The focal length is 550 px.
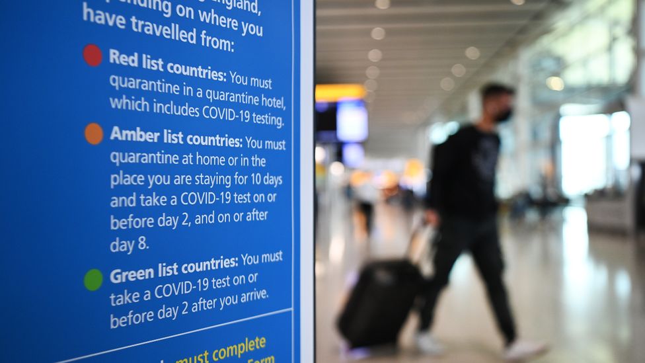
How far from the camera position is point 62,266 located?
98 centimetres

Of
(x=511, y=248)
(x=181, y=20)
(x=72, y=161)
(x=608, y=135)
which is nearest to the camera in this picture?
(x=72, y=161)

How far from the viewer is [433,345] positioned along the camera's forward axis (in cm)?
377

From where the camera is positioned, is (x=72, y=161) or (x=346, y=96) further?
(x=346, y=96)

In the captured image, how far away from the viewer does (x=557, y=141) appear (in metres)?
20.5

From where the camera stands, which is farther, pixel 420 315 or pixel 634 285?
pixel 634 285

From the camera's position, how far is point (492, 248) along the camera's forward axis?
3.68m

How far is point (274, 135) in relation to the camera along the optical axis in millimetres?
1346

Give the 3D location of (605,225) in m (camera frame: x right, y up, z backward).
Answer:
(6.99, -1.09, -13.55)

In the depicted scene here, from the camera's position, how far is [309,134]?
1.44 m

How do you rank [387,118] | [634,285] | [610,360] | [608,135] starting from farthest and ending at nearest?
[387,118] → [608,135] → [634,285] → [610,360]

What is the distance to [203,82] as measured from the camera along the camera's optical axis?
3.98ft

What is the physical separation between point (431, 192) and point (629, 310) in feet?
7.99

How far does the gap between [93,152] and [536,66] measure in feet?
73.7

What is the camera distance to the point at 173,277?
1157 millimetres

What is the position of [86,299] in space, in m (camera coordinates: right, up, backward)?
(-0.44, -0.22, -1.02)

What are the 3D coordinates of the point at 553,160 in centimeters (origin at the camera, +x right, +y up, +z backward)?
(856, 78, -2036)

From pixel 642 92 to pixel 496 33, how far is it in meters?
5.20

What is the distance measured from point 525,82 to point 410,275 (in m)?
19.4

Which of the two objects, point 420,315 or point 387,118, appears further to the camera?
point 387,118

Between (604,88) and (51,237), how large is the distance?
17993 mm

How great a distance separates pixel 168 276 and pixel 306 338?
1.47 ft

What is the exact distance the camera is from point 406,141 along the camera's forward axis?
202 feet
